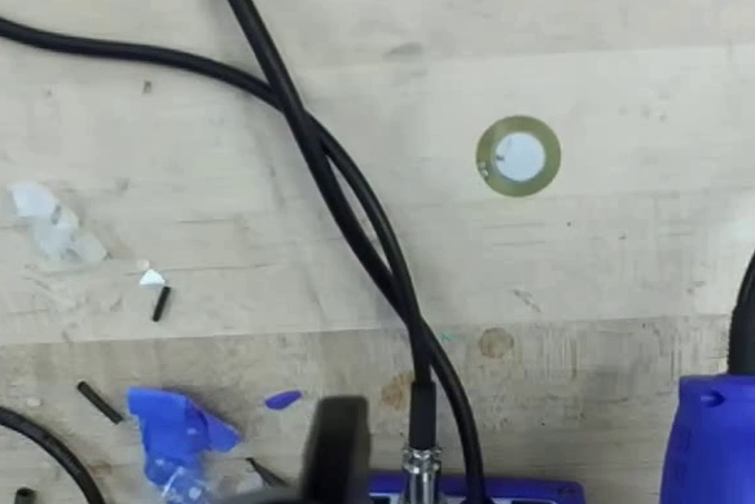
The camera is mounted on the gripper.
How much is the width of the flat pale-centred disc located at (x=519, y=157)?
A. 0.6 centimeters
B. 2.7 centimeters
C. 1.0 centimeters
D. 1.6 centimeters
B. 2.7 centimeters
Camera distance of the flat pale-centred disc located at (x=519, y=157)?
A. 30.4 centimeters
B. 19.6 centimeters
A. 30.4 centimeters
